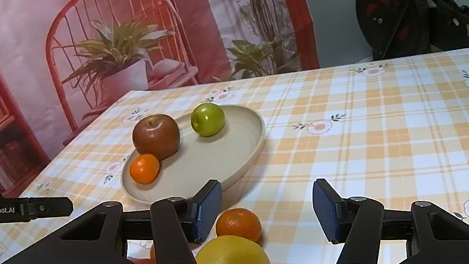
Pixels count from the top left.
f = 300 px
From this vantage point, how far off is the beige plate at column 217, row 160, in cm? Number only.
35.7
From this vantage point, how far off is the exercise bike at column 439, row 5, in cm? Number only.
82.1
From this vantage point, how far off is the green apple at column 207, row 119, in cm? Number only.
39.2
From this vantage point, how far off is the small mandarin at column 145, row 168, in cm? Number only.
34.0
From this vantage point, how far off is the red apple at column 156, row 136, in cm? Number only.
36.5
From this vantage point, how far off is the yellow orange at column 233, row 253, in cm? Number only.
17.8
